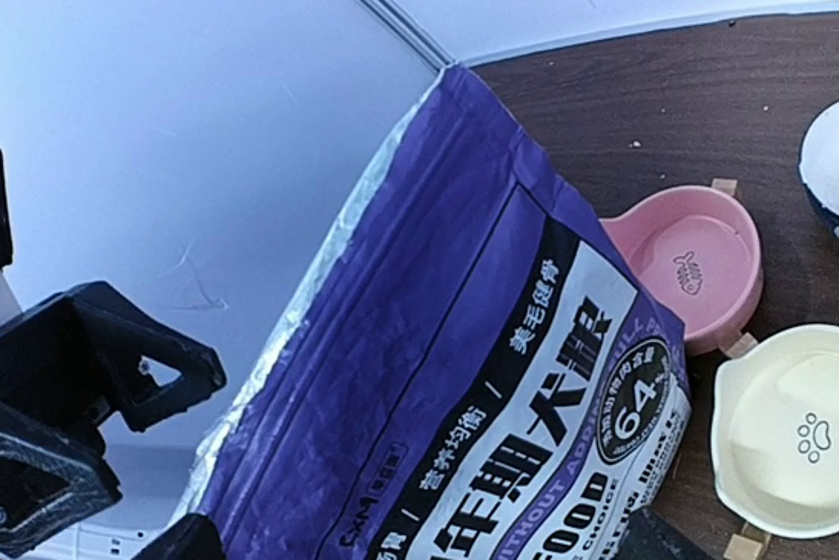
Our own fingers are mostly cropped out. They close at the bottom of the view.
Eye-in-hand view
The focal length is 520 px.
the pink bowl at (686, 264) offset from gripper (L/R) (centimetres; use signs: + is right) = 20.9
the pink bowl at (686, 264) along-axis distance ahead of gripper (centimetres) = 26.9
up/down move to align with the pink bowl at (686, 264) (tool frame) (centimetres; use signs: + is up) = -5.5
